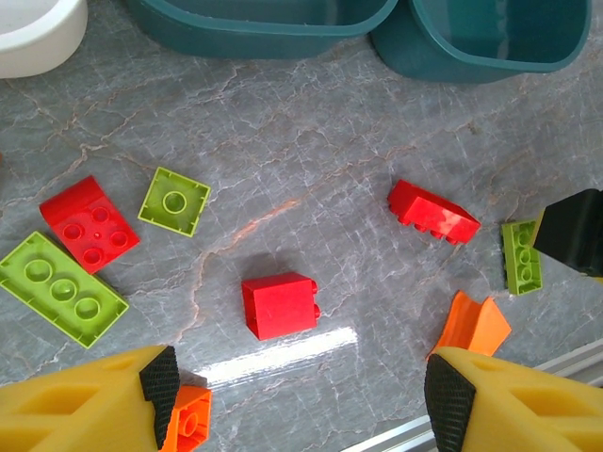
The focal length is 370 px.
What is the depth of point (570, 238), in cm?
26.5
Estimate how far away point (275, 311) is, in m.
0.22
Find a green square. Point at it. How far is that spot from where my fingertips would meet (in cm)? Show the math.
Where the fingertips would meet: pixel (301, 364), depth ≈ 9.4 cm
Green square: pixel (174, 201), depth ≈ 21.4 cm
Forward = object depth - fingertip depth = 21.4 - 9.4 = 12.0 cm
Right of the fingertips ≈ -7.2 cm
Down from the fingertips ≈ -4.9 cm
Distance = √(forward² + right² + down²) = √(12.0² + (-7.2)² + (-4.9)²) = 14.8 cm
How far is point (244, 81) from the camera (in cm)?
24.7
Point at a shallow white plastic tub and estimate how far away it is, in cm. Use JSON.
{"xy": [40, 30], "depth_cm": 15.0}
